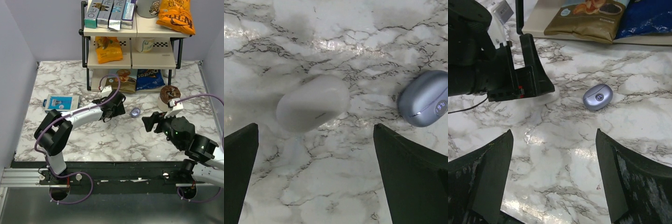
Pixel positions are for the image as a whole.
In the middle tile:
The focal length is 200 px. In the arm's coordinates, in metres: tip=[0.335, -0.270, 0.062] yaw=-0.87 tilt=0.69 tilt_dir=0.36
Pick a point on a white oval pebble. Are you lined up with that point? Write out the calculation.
White oval pebble: pixel (313, 103)
Going straight down, the gripper lands at: (310, 119)
Offset right in the image ~ 0.003 m
Offset up in the image ~ 0.014 m
Image right, in the arm's axes = (cos(yaw), sin(yaw)) = (cos(-0.87), sin(-0.87)) = (0.645, -0.764)
Image up, in the arm's axes = (-sin(yaw), cos(yaw)) = (0.764, 0.645)
Move = offset right * image right + offset up * image up = 0.003 * (0.645, -0.764) + 0.014 * (0.764, 0.645) = (0.013, 0.007) m
Goal = tip + move = (0.335, -0.270) + (0.013, 0.007) = (0.348, -0.263) m
Distance to move = sqrt(0.013**2 + 0.007**2) = 0.015 m
Lined up (within 0.02 m)? 0.015 < 0.02, so yes
